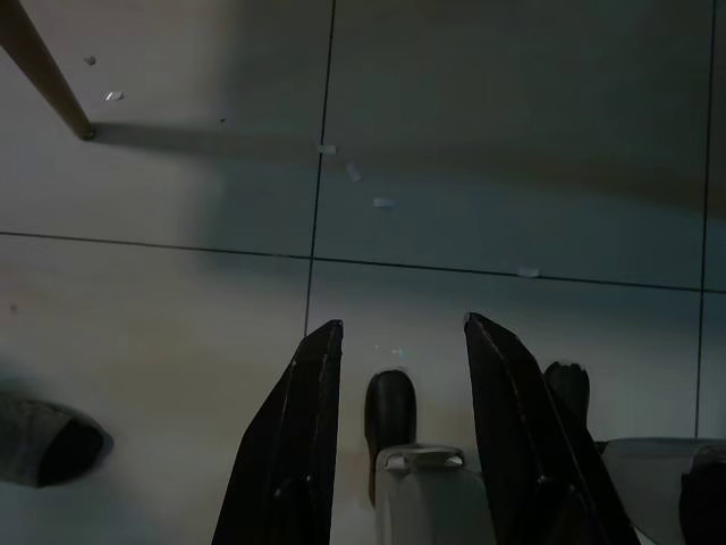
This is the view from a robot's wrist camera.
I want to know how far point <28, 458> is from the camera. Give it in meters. Close to 0.564 meters.
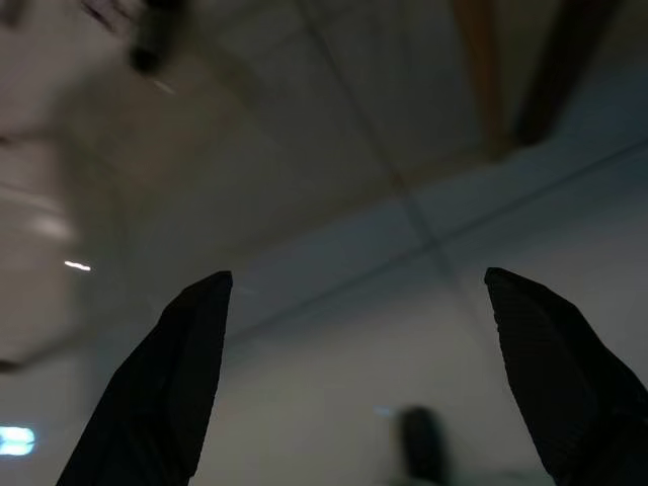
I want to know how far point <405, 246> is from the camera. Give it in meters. Close to 0.767 meters.
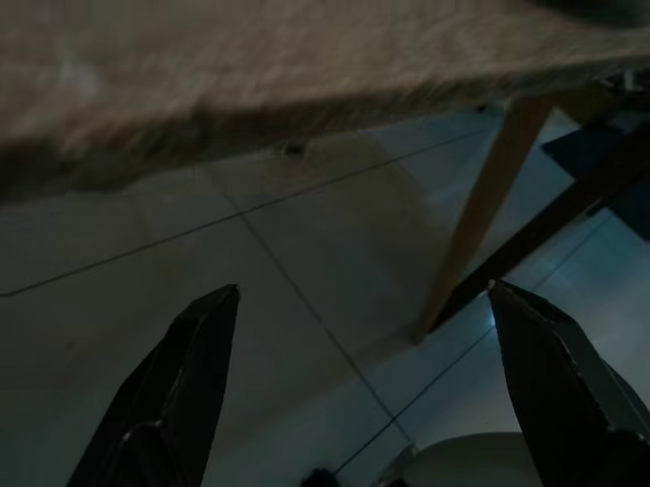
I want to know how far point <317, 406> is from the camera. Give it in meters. Close to 0.805 meters.
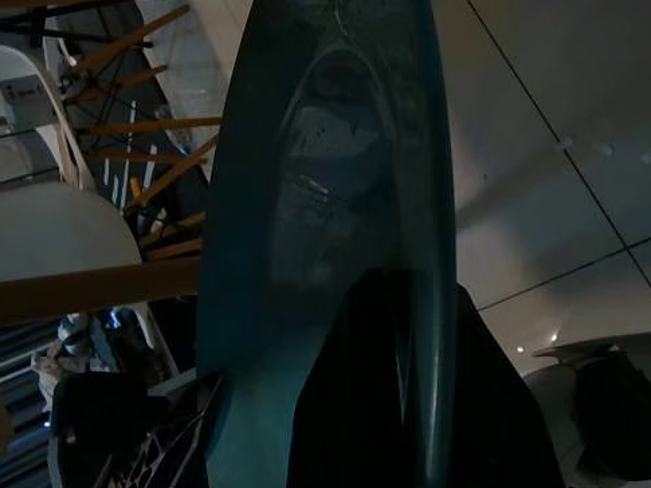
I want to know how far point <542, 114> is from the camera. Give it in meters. Close to 0.692 meters.
